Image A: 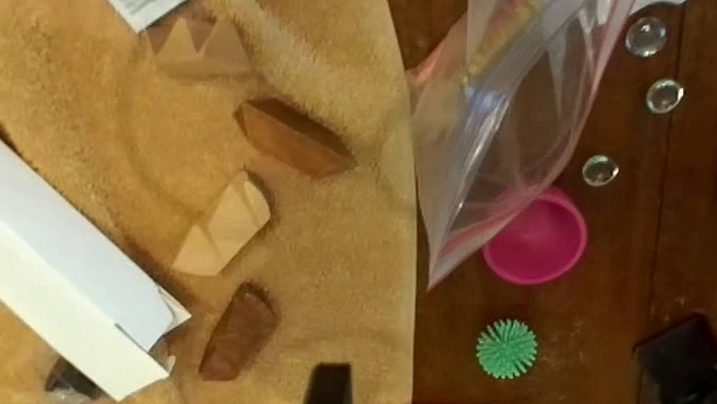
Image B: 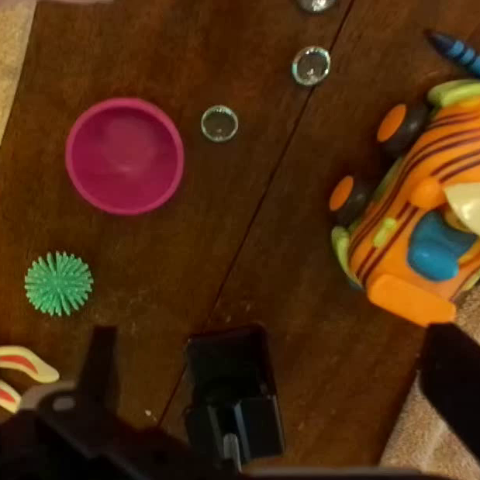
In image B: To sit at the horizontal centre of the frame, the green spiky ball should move right.
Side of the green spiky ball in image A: right.
